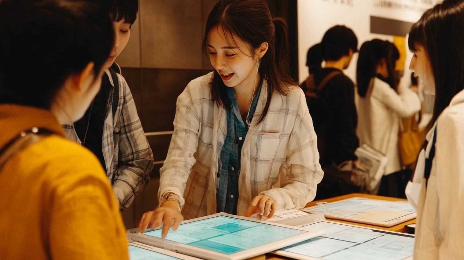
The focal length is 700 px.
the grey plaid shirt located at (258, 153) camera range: 2.18m
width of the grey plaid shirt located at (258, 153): 0.47m
